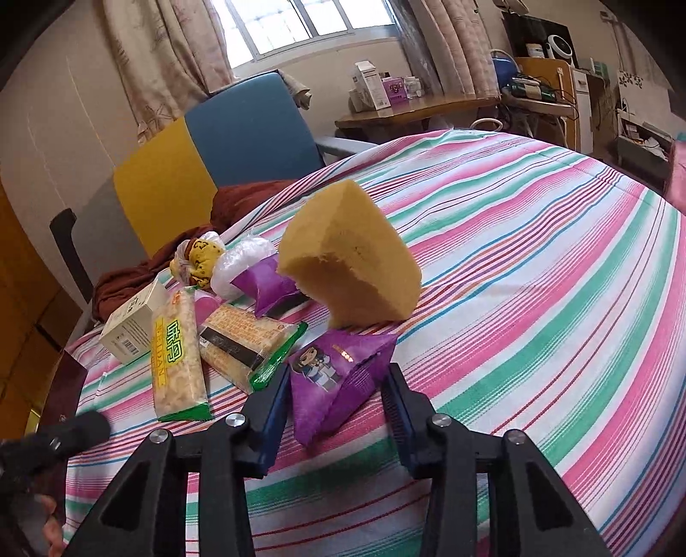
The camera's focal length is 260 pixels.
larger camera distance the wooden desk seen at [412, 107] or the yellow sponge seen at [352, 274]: wooden desk
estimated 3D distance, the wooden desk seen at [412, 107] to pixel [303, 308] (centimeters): 84.6
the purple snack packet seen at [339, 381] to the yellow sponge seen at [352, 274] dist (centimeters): 4.8
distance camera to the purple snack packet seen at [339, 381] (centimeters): 10.1
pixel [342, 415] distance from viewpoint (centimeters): 10.6
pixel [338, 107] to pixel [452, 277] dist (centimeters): 123.1
